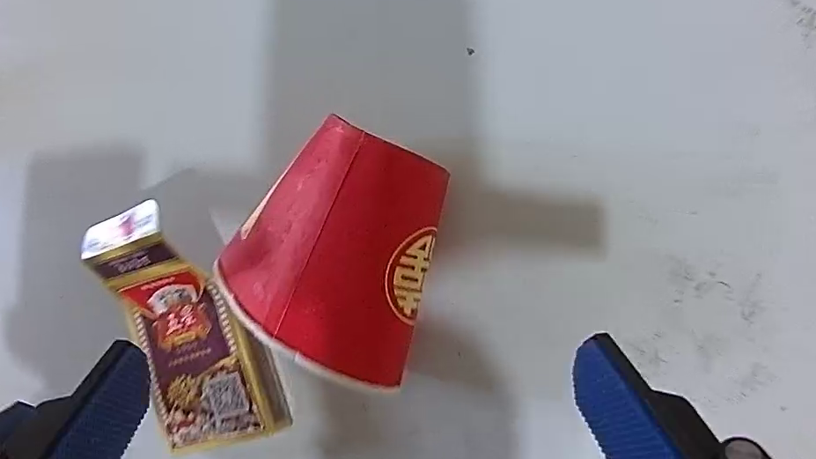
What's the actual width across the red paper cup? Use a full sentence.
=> The span of the red paper cup from edge to edge is 7.0 centimetres.
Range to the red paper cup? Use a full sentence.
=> The camera sees the red paper cup at a depth of 18.2 centimetres.
